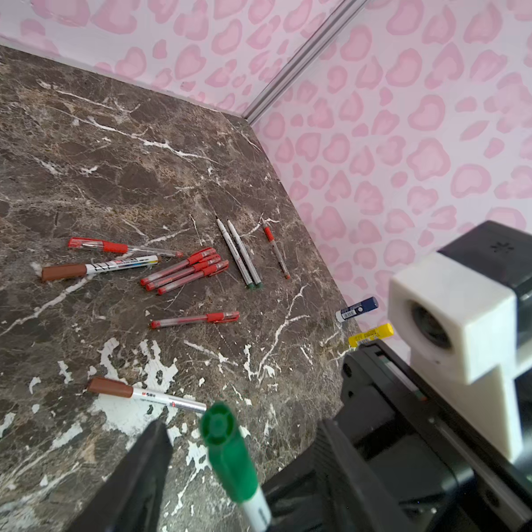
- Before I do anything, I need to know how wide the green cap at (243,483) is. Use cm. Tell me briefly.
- 1.2 centimeters or so.
